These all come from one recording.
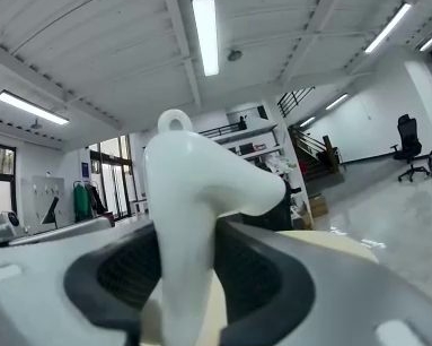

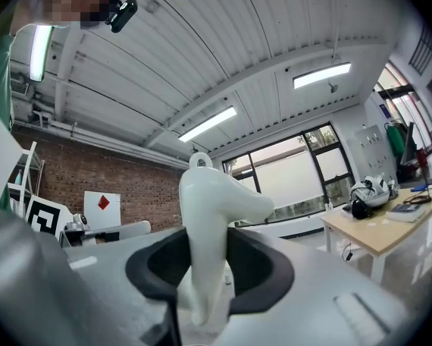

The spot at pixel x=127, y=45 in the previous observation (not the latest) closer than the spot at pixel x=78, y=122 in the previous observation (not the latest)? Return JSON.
{"value": true}
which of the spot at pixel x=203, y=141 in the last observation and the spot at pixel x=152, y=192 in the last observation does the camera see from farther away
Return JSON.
{"value": "spot at pixel x=203, y=141 in the last observation"}
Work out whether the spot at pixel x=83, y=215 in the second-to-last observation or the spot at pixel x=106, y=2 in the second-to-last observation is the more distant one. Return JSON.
{"value": "spot at pixel x=83, y=215 in the second-to-last observation"}
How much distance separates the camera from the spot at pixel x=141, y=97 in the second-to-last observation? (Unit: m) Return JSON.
{"value_m": 2.67}
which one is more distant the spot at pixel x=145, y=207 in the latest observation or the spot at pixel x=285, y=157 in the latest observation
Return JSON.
{"value": "spot at pixel x=285, y=157 in the latest observation"}
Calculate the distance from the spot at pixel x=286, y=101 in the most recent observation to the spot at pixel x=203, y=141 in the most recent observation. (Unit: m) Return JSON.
{"value_m": 2.21}
